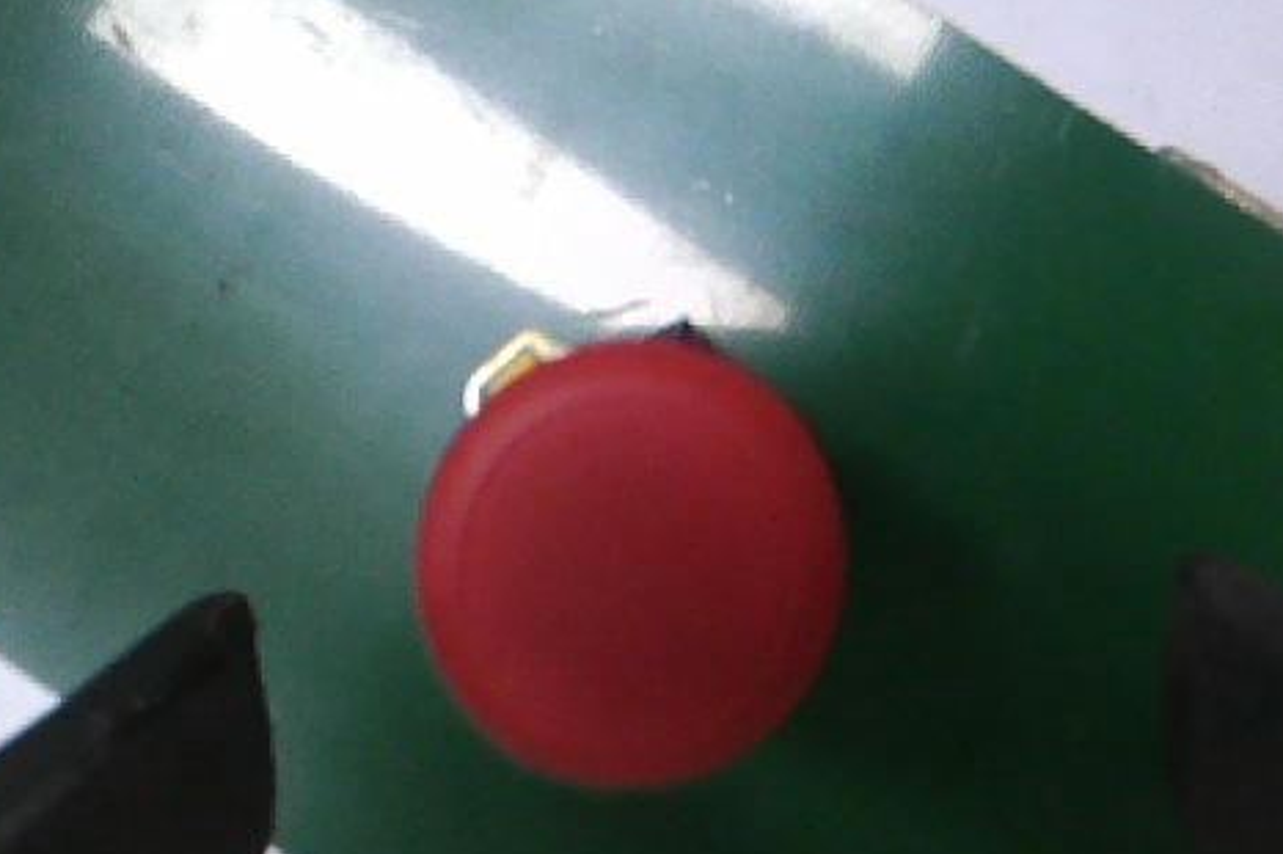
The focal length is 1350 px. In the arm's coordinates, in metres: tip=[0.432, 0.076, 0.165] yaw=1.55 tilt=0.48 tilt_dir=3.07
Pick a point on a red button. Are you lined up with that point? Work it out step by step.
Red button: at (634, 538)
Going straight down, the gripper lands at: (736, 685)
Gap right in the image ~ -0.008 m
Gap up in the image ~ 0.013 m
Image right, in the arm's axes = (cos(yaw), sin(yaw)) = (cos(1.55), sin(1.55)) = (0.021, 1.000)
Image up, in the arm's axes = (-sin(yaw), cos(yaw)) = (-1.000, 0.021)
Move = gap right * image right + gap up * image up = -0.008 * (0.021, 1.000) + 0.013 * (-1.000, 0.021) = (-0.013, -0.008) m
Target = tip + move = (0.432, 0.076) + (-0.013, -0.008) = (0.419, 0.068) m
Distance to move = sqrt((-0.013)**2 + (-0.008)**2) = 0.015 m
Lined up (within 0.02 m)? 0.015 < 0.02, so yes
